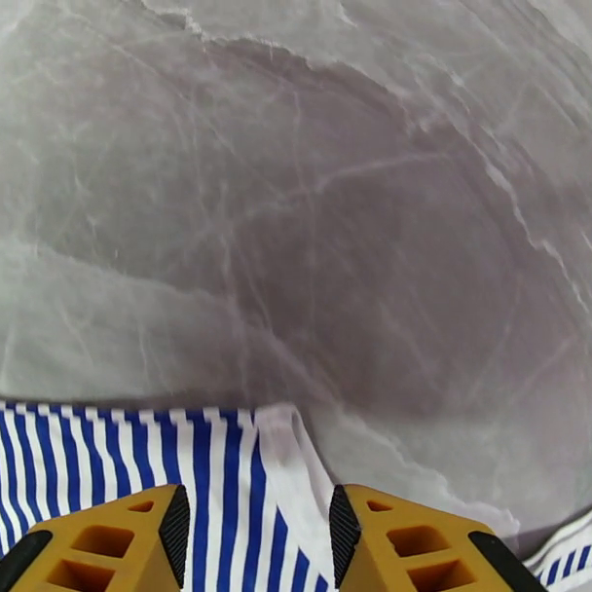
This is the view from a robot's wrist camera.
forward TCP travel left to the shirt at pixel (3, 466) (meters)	0.022
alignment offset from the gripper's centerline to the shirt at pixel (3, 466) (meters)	left: 0.099, down: 0.028
